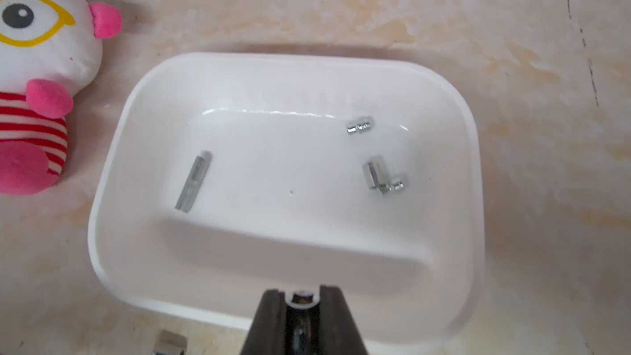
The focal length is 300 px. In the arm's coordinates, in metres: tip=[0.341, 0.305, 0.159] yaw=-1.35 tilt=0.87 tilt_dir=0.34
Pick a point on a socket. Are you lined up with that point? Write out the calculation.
Socket: at (300, 347)
Spot straight below the gripper: (301, 312)
Error right in the picture ≈ 0.003 m
Error up in the picture ≈ -0.006 m
Picture right, in the arm's axes = (cos(yaw), sin(yaw)) = (cos(-1.35), sin(-1.35)) = (0.219, -0.976)
Picture up, in the arm's axes = (-sin(yaw), cos(yaw)) = (0.976, 0.219)
Move = error right * picture right + error up * picture up = 0.003 * (0.219, -0.976) + (-0.006) * (0.976, 0.219) = (-0.005, -0.004) m
Target = tip + move = (0.341, 0.305) + (-0.005, -0.004) = (0.336, 0.301) m
Length of the move = sqrt((-0.005)^2 + (-0.004)^2) = 0.006 m
Lined up (within 0.02 m)? 0.006 < 0.02, so yes
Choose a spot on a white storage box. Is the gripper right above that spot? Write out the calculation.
White storage box: at (285, 62)
Spot straight below the gripper: (301, 312)
Error right in the picture ≈ -0.022 m
Error up in the picture ≈ 0.147 m
Picture right, in the arm's axes = (cos(yaw), sin(yaw)) = (cos(-1.35), sin(-1.35)) = (0.219, -0.976)
Picture up, in the arm's axes = (-sin(yaw), cos(yaw)) = (0.976, 0.219)
Move = error right * picture right + error up * picture up = -0.022 * (0.219, -0.976) + 0.147 * (0.976, 0.219) = (0.139, 0.054) m
Target = tip + move = (0.341, 0.305) + (0.139, 0.054) = (0.480, 0.359) m
Length of the move = sqrt(0.139^2 + 0.054^2) = 0.149 m
Lined up (within 0.02 m)? 0.149 >= 0.02, so no
